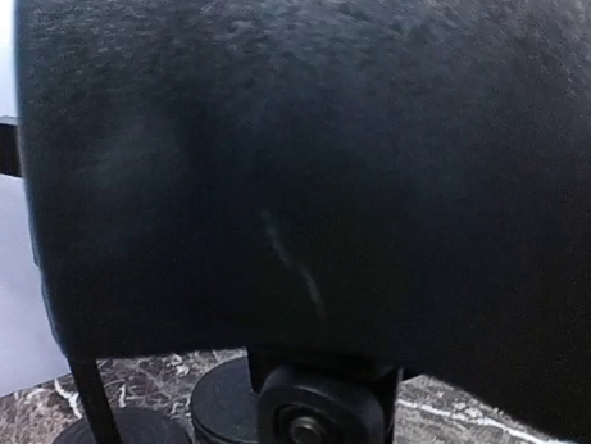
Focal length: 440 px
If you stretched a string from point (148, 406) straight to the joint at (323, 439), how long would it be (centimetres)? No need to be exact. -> 31
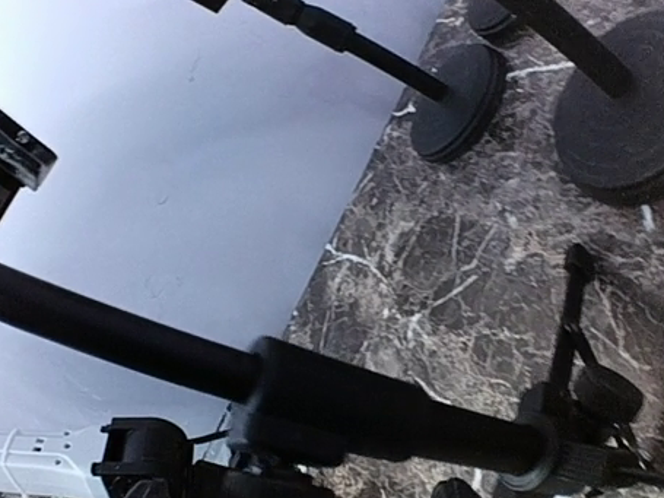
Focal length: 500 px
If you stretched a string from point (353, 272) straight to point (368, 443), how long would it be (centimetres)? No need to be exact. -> 36
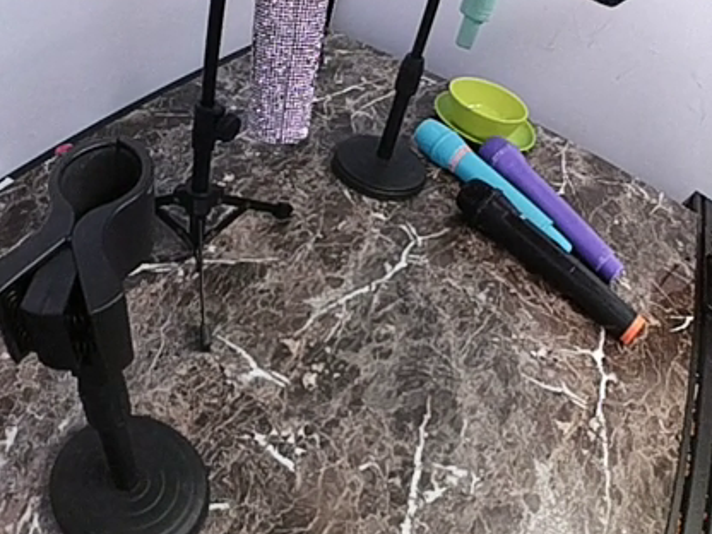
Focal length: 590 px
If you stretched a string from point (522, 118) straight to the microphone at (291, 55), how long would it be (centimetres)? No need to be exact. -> 53
